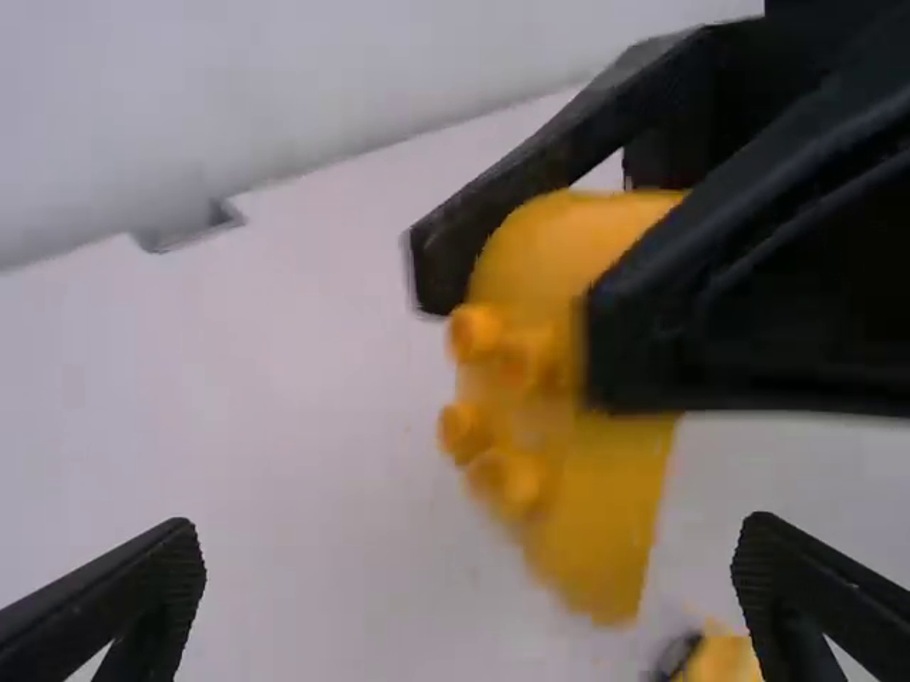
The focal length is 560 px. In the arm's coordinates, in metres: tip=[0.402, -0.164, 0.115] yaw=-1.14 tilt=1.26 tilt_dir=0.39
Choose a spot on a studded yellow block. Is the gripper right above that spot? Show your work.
Studded yellow block: at (612, 485)
Where the gripper would land: (470, 547)
Offset right in the image ≈ 0.016 m
Offset up in the image ≈ -0.003 m
Image right, in the arm's axes = (cos(yaw), sin(yaw)) = (cos(-1.14), sin(-1.14)) = (0.418, -0.909)
Image up, in the arm's axes = (-sin(yaw), cos(yaw)) = (0.909, 0.418)
Move = offset right · image right + offset up · image up = 0.016 · (0.418, -0.909) + (-0.003) · (0.909, 0.418) = (0.004, -0.016) m
New position = tip + move = (0.402, -0.164) + (0.004, -0.016) = (0.406, -0.180) m
Distance to move = √(0.004² + (-0.016)²) = 0.016 m
Lined up (within 0.02 m)? 0.016 < 0.02, so yes
